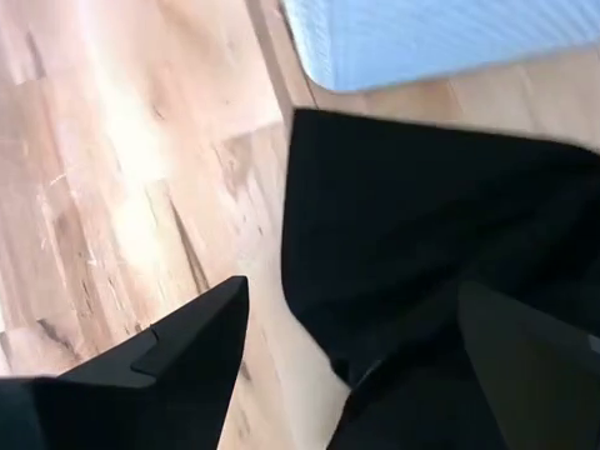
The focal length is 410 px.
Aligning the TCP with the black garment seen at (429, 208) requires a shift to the right.
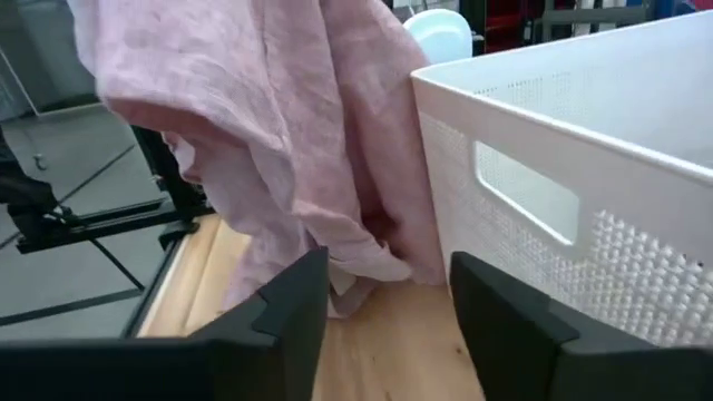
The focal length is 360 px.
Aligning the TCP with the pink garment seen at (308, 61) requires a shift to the left.
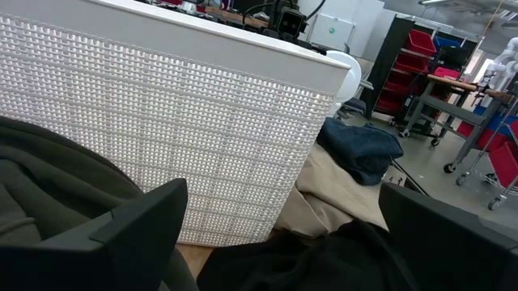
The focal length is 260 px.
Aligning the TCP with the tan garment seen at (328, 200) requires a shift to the right.
